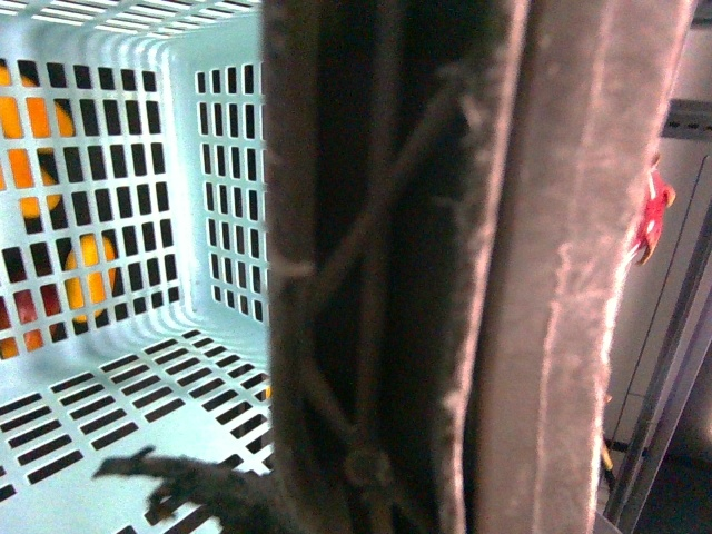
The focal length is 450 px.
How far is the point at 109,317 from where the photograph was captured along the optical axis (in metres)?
0.324

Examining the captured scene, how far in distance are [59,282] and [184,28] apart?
7.17 inches

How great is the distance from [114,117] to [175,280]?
130 millimetres

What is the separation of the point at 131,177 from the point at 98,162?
0.079ft

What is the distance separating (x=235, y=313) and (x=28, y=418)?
5.89 inches

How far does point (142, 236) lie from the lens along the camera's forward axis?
33.0 cm

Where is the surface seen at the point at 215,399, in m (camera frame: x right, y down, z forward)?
(-0.092, 0.083, 0.289)

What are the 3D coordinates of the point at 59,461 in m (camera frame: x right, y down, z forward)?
(-0.159, 0.101, 0.236)

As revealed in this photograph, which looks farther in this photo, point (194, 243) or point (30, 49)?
point (194, 243)

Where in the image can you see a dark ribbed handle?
(389, 279)

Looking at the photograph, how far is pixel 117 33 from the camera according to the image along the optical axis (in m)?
0.279

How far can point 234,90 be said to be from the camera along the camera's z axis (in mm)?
303

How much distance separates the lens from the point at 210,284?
36.7 centimetres

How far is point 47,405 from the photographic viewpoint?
277 mm

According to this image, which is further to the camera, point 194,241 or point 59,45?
point 194,241

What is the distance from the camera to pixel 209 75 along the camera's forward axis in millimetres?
306

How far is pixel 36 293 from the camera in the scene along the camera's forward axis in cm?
28.1
